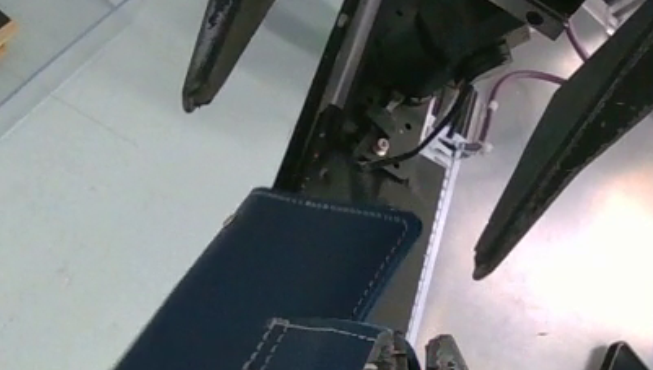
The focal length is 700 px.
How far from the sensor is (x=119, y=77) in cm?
49.1

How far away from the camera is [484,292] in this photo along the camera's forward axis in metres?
0.589

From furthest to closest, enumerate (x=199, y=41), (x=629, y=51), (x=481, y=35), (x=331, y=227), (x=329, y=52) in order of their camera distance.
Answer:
(x=329, y=52)
(x=481, y=35)
(x=331, y=227)
(x=199, y=41)
(x=629, y=51)

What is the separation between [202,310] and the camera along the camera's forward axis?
218mm

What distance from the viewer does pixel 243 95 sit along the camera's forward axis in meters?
0.535

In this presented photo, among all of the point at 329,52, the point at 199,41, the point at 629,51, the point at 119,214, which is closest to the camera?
the point at 629,51

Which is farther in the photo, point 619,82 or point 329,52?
point 329,52

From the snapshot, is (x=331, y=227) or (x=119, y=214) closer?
(x=331, y=227)

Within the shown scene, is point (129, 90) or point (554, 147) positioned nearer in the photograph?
point (554, 147)

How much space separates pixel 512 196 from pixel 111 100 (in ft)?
1.144

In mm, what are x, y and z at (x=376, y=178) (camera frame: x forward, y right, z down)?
(568, 42, -4)

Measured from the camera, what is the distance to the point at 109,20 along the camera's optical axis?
500mm

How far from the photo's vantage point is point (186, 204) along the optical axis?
19.11 inches

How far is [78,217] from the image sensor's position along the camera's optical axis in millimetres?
447

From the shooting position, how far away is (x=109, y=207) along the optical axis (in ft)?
1.507

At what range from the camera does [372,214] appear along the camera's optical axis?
0.695ft

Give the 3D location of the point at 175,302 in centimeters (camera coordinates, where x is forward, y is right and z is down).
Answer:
(22.7, -4.7, 3.7)

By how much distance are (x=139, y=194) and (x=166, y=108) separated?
0.217ft

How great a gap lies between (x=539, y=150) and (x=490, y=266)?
0.117 ft

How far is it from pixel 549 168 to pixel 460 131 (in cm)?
45.8

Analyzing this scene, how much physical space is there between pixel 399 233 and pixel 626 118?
0.069 m

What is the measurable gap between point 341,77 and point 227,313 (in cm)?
39.3

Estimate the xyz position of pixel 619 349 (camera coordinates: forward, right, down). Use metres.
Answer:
(0.639, 0.285, 0.159)
